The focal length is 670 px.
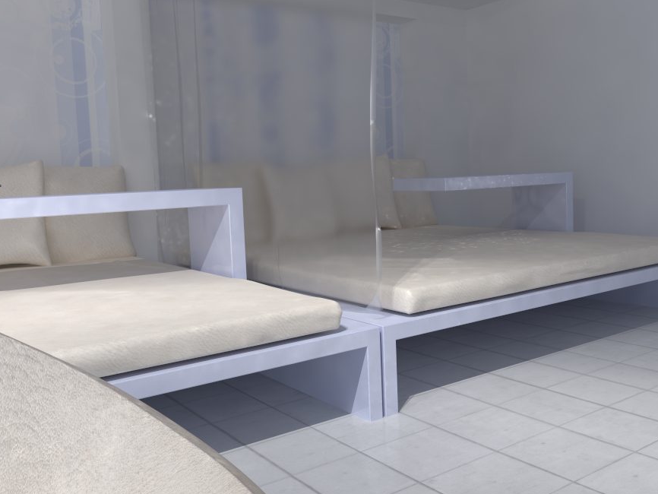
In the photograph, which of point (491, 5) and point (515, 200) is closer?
point (515, 200)

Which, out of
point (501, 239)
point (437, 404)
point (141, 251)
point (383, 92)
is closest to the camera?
point (437, 404)

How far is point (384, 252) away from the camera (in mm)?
3272

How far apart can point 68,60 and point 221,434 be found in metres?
2.48

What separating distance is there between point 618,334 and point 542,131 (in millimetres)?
1936

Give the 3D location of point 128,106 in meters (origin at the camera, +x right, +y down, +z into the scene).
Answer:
(-1.09, -0.77, 3.68)

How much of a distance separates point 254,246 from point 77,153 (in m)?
1.47

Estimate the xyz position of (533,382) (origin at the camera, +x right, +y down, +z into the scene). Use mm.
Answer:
(753, 498, 2473)

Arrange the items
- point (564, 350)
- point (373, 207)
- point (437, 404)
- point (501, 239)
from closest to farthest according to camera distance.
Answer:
point (373, 207) → point (437, 404) → point (564, 350) → point (501, 239)

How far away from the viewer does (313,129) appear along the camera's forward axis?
94.4 inches

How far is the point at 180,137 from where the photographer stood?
3323 millimetres

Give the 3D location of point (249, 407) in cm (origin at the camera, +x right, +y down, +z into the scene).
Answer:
(-27, 55, 235)

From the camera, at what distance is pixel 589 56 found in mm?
4272

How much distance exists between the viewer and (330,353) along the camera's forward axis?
2.05m

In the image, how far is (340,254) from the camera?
2352 mm

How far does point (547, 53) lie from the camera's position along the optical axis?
14.9ft

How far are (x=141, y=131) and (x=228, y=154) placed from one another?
40.5 inches

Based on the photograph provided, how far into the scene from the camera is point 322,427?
213 centimetres

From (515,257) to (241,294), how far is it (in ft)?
4.25

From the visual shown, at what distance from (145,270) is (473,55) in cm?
324

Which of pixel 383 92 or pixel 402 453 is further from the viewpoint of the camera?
pixel 383 92

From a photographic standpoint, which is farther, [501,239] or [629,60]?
[629,60]

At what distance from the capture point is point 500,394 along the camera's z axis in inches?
93.2
